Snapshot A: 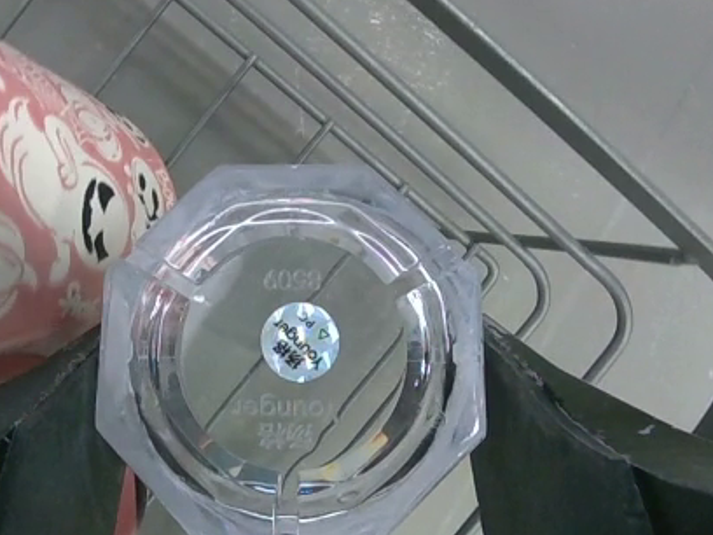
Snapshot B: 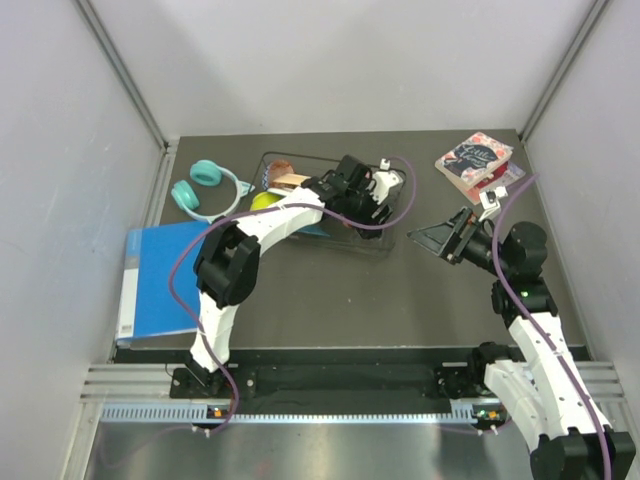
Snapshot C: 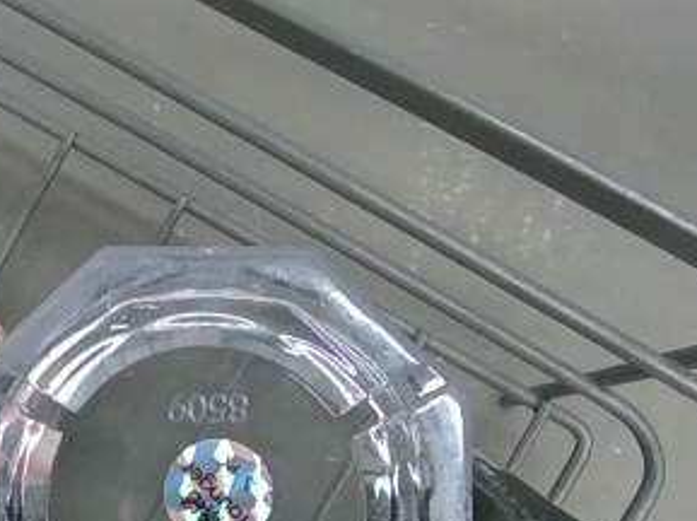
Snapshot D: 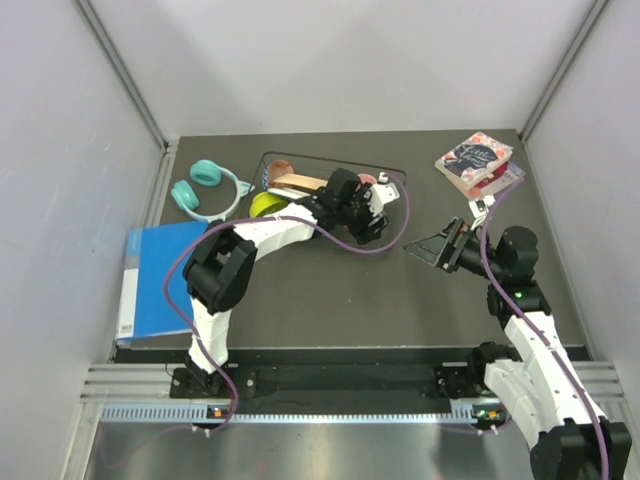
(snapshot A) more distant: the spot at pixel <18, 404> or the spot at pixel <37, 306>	the spot at pixel <37, 306>
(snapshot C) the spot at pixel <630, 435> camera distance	23 centimetres
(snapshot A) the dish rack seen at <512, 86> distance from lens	12 centimetres
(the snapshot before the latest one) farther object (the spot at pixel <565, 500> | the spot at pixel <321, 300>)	the spot at pixel <565, 500>
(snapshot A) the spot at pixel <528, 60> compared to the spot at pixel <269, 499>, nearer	the spot at pixel <269, 499>
